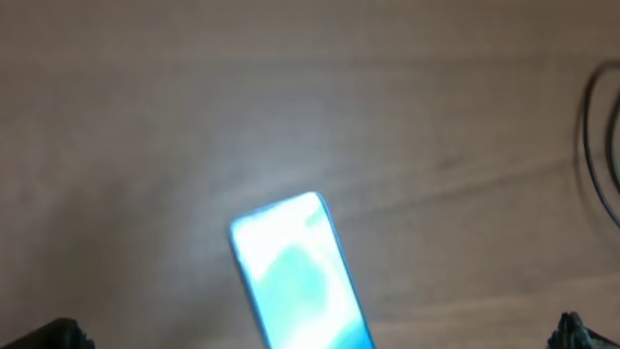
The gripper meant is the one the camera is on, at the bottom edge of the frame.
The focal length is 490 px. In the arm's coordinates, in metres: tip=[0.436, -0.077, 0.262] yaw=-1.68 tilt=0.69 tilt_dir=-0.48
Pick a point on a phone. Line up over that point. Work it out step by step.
Phone: pixel (298, 283)
Where the gripper would land: (214, 285)
Offset right in the picture ≈ 0.060 m
Offset up in the picture ≈ 0.001 m
Picture right, in the arm's axes = (cos(yaw), sin(yaw)) = (cos(-1.68), sin(-1.68)) = (-0.109, -0.994)
Picture up, in the arm's axes = (-sin(yaw), cos(yaw)) = (0.994, -0.109)
Move = offset right · picture right + offset up · picture up = 0.060 · (-0.109, -0.994) + 0.001 · (0.994, -0.109) = (-0.006, -0.060) m
Target = tip + move = (0.436, -0.077) + (-0.006, -0.060) = (0.430, -0.137) m
Distance to move = √((-0.006)² + (-0.060)²) = 0.060 m
Lined up to begin with (within 0.02 m)? 0.060 ≥ 0.02, so no
